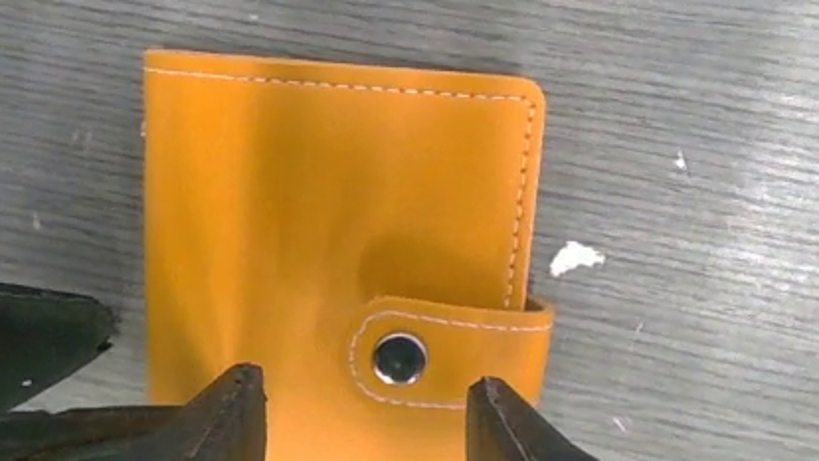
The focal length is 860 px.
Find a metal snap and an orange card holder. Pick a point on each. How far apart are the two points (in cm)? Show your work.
Metal snap: at (402, 355), depth ≈ 15.9 cm
Orange card holder: at (337, 177), depth ≈ 15.7 cm
Gap across the image ≈ 3.5 cm
Depth gap = 15.9 − 15.7 = 0.2 cm
Straight-line distance = √(gap across the image² + depth gap²) = √(3.5² + 0.2²) = 3.5 cm
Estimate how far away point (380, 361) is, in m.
0.160
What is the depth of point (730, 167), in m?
0.162
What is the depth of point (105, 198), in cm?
18.5
